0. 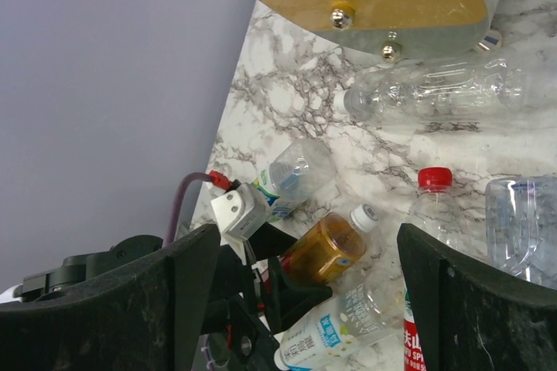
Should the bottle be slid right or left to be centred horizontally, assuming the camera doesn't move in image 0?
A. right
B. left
B.
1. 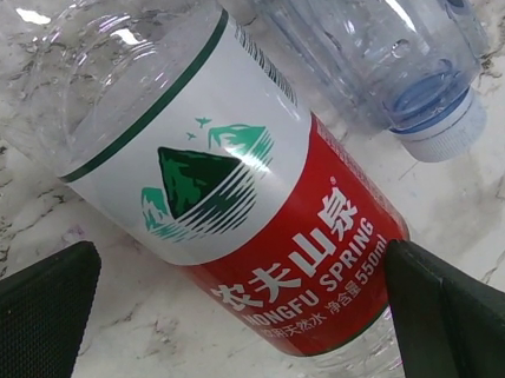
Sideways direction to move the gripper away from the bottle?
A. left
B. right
B.
